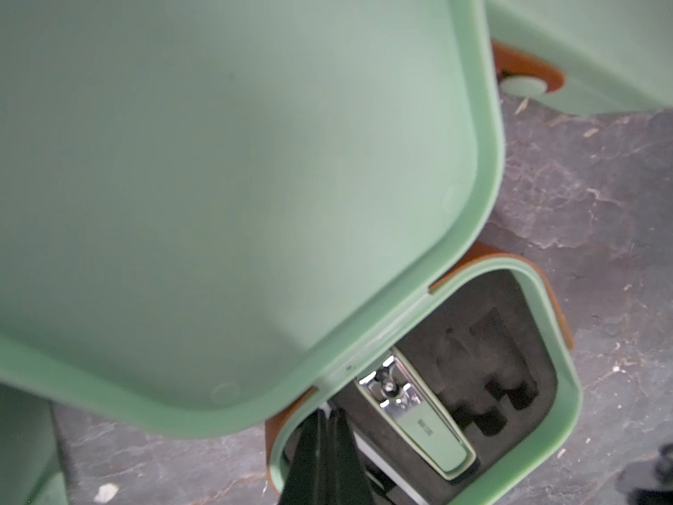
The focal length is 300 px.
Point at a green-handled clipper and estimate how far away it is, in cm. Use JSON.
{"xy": [393, 387], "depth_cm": 10.3}
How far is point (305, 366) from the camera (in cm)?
9.0
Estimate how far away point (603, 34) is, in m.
0.063
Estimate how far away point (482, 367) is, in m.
0.115
